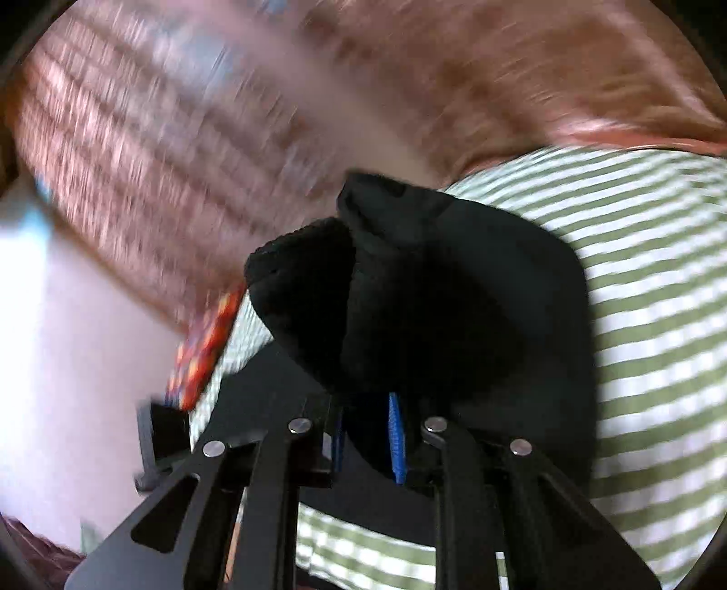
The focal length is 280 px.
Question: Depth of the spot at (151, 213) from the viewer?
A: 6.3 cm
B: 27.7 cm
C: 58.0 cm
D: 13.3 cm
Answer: C

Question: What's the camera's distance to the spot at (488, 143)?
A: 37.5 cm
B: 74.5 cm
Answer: A

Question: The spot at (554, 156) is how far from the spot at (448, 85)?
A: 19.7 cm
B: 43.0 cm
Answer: A

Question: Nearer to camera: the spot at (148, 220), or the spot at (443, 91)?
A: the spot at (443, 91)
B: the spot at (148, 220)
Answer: A

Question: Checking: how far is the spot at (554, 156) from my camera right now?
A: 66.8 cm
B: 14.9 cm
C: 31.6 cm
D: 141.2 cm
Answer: C

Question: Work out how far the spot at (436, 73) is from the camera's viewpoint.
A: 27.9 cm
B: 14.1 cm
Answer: A

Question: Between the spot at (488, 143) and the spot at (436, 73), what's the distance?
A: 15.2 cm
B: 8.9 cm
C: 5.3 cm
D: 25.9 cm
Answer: A

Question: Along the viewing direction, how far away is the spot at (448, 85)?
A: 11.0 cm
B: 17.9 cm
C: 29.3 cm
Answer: C

